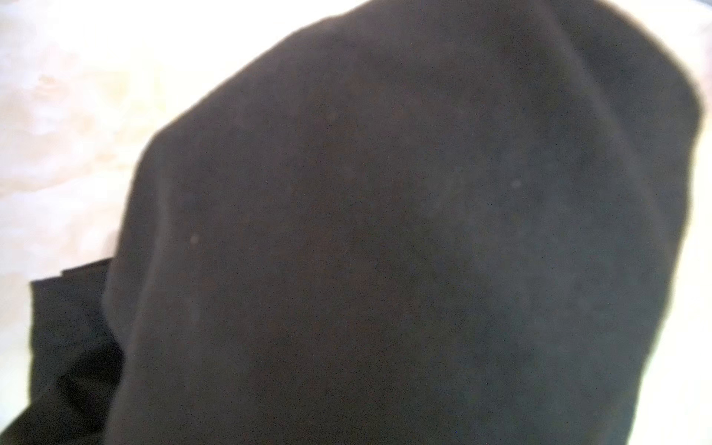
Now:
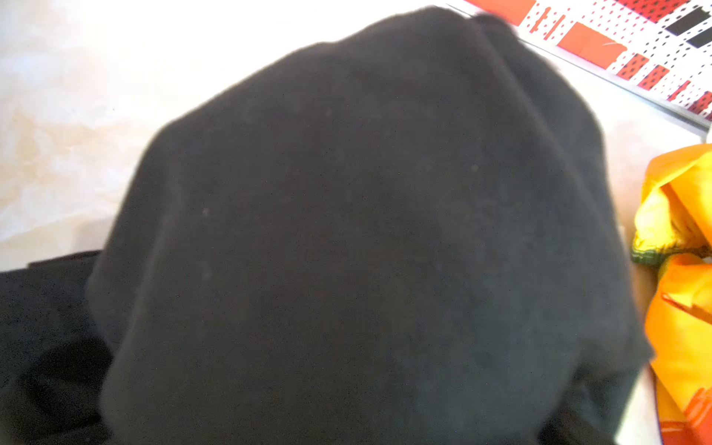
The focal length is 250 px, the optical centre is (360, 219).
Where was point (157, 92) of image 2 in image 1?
[255, 35]
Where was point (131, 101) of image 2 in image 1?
[234, 44]
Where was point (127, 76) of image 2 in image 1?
[229, 23]
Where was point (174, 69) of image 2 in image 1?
[267, 14]
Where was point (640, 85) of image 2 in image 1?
out of view
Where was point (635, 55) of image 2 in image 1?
out of view
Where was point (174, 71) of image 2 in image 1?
[267, 15]
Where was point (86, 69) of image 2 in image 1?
[197, 18]
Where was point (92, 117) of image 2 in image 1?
[206, 60]
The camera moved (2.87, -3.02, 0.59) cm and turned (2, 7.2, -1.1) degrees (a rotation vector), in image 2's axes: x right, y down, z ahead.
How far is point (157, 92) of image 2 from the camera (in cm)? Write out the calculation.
Match in image 1: (255, 35)
Lens distortion: small, but non-square pixels can throw off triangulation
Estimated depth ≈ 12.2 cm
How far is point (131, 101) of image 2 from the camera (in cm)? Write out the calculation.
Match in image 1: (234, 44)
Lens distortion: small, but non-square pixels can throw off triangulation
Estimated depth ≈ 11.8 cm
